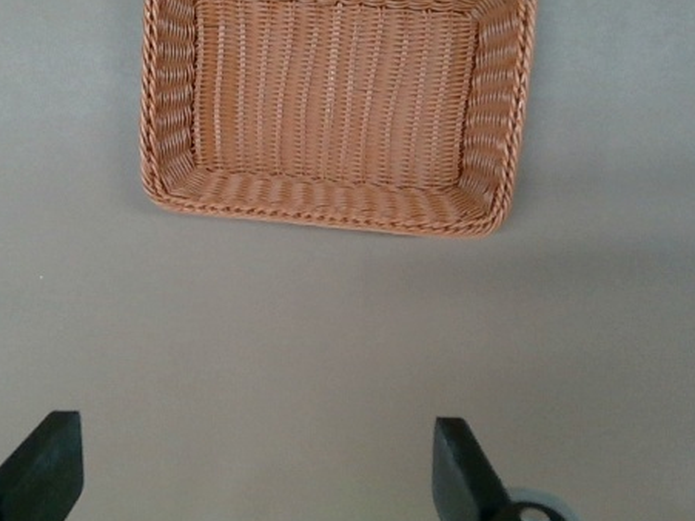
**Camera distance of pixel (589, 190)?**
around 0.62 meters

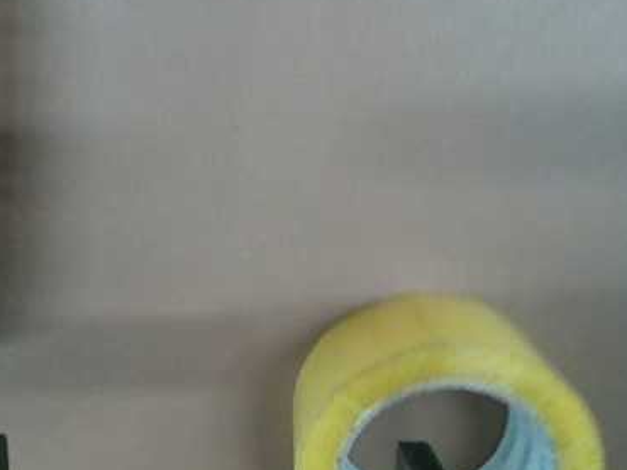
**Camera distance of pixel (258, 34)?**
around 0.24 meters

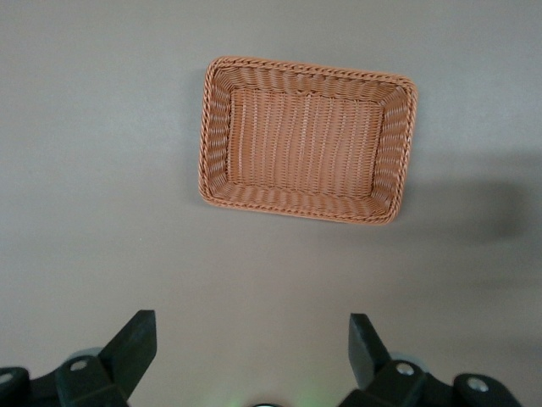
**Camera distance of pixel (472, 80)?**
around 0.57 meters

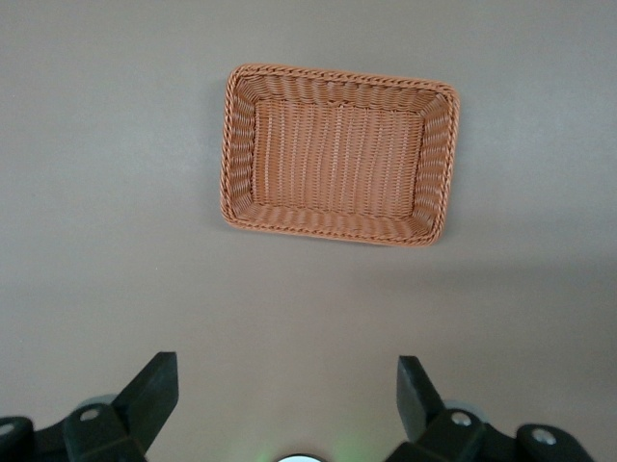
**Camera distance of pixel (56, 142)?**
around 0.62 meters

